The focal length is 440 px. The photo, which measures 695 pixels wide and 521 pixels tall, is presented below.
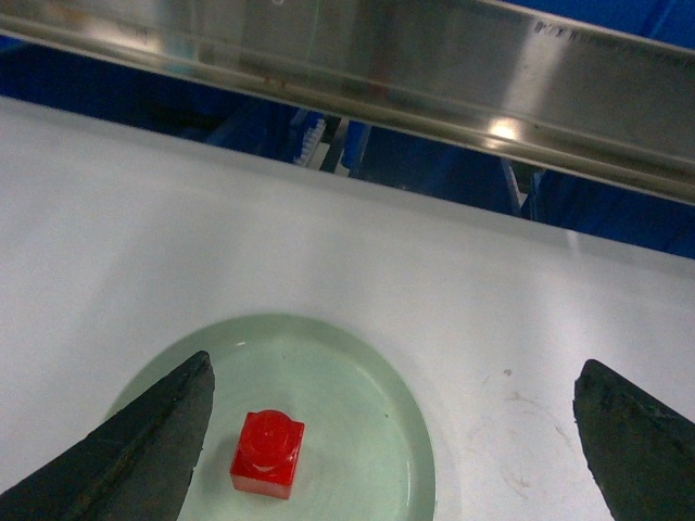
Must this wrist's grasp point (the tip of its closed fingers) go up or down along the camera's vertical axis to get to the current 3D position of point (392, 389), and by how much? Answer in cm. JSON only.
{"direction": "down", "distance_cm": 5.2}

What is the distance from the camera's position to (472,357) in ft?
1.040

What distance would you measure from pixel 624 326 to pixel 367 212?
238mm

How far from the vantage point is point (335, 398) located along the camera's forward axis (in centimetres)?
27.6

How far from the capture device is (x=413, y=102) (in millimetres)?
320

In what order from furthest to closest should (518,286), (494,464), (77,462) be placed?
(518,286) > (494,464) > (77,462)

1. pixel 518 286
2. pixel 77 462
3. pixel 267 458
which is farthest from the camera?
pixel 518 286

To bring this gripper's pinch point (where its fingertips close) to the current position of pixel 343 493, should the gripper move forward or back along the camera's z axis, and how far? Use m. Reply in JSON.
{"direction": "forward", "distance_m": 0.141}

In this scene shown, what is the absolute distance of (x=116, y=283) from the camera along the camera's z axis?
0.308 m

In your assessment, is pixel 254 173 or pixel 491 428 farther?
pixel 254 173

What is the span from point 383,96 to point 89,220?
248 mm

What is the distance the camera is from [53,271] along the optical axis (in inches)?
12.05

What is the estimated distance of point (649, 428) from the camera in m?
0.078

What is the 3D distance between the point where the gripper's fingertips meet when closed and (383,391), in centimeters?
18.8

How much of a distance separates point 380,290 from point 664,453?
0.885 feet

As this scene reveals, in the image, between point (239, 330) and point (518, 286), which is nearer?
point (239, 330)

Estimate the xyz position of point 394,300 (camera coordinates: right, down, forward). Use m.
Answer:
(0.030, 0.022, 0.338)

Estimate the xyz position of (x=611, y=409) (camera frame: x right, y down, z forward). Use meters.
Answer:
(0.052, 0.028, 0.088)

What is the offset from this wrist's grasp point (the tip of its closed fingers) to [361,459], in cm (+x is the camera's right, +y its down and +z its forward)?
(-0.6, 8.8, 15.4)

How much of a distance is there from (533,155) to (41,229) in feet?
1.250

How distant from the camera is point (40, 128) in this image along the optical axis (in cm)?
39.7

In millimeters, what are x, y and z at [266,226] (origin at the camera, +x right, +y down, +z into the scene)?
(-75, -38, 366)

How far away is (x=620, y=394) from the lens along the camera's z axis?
0.086 metres

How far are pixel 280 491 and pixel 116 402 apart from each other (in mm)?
108

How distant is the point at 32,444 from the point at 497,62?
36.2 centimetres

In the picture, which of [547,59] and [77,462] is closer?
[77,462]

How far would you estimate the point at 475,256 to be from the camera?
1.257 ft
